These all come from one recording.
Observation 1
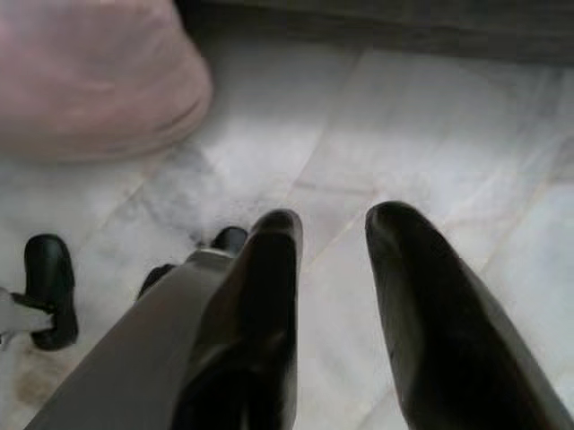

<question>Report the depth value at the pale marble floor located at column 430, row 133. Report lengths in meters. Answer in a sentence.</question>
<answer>I'd estimate 0.623 meters.</answer>
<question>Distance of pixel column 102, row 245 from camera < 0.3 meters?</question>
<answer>no</answer>
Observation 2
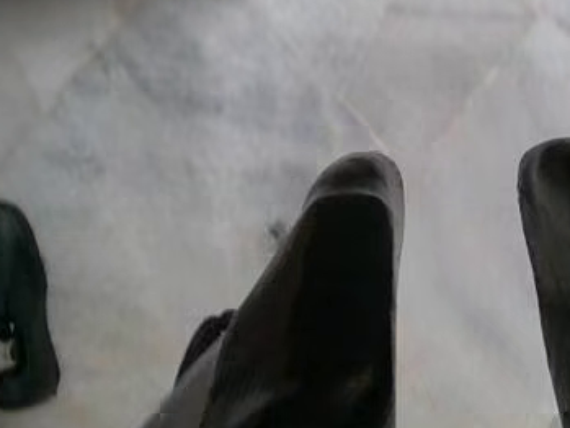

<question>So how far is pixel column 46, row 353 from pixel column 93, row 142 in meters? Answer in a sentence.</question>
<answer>I'd say 0.194 meters.</answer>
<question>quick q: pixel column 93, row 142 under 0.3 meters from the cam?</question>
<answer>no</answer>
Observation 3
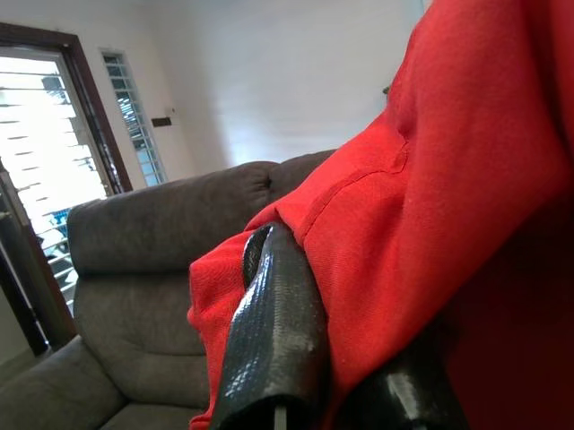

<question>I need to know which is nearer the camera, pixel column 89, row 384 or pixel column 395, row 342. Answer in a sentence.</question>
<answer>Pretty sure it's pixel column 395, row 342.</answer>
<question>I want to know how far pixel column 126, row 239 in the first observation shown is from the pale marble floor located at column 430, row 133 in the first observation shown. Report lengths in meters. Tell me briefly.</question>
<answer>0.550 meters</answer>
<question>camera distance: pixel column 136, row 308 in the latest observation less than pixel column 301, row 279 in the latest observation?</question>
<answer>no</answer>
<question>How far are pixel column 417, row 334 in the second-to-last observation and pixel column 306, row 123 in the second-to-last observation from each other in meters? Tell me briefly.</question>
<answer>Looks like 0.228 meters.</answer>
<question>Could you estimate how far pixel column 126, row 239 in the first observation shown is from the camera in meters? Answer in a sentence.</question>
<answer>I'd say 0.595 meters.</answer>
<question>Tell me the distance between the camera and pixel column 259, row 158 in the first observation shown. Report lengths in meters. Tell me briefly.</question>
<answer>0.604 meters or so.</answer>
